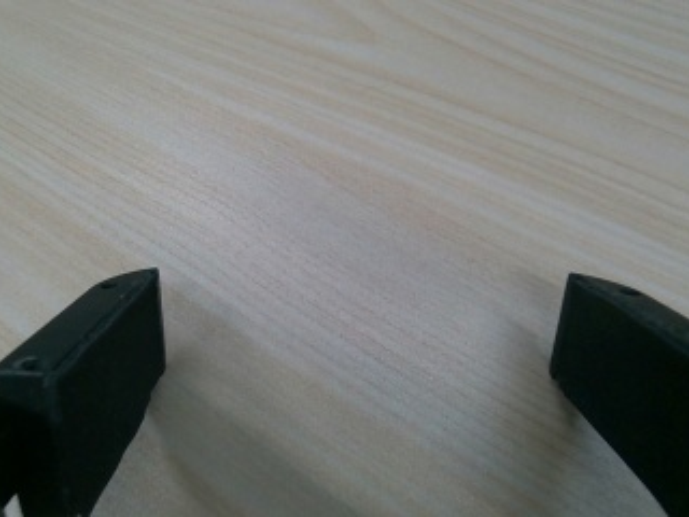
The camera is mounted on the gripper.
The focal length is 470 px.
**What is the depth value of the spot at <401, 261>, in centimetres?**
Approx. 11.5 cm

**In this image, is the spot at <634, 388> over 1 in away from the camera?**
Yes

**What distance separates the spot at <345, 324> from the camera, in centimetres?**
Approx. 10.7 cm

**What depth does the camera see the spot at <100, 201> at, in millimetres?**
Approx. 118 mm

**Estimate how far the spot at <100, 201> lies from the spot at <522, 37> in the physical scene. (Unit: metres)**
Approx. 0.141 m

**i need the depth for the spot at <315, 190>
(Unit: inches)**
Approx. 4.9 in

